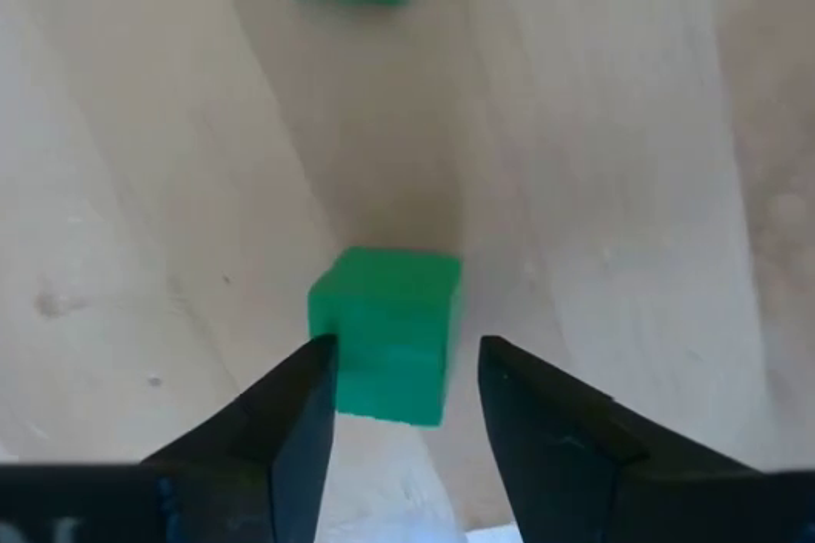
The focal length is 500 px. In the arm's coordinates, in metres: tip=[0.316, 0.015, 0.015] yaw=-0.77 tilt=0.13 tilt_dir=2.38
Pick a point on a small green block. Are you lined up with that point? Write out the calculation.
Small green block: at (385, 329)
Where the gripper would land: (408, 357)
Offset right in the image: about -0.005 m
Offset up in the image: about 0.006 m
Image right, in the arm's axes = (cos(yaw), sin(yaw)) = (cos(-0.77), sin(-0.77)) = (0.718, -0.696)
Image up, in the arm's axes = (-sin(yaw), cos(yaw)) = (0.696, 0.718)
Move = offset right * image right + offset up * image up = -0.005 * (0.718, -0.696) + 0.006 * (0.696, 0.718) = (0.001, 0.008) m
Goal = tip + move = (0.316, 0.015) + (0.001, 0.008) = (0.317, 0.023) m
Length of the move = sqrt(0.001^2 + 0.008^2) = 0.008 m
Lined up (within 0.02 m)? 0.008 < 0.02, so yes
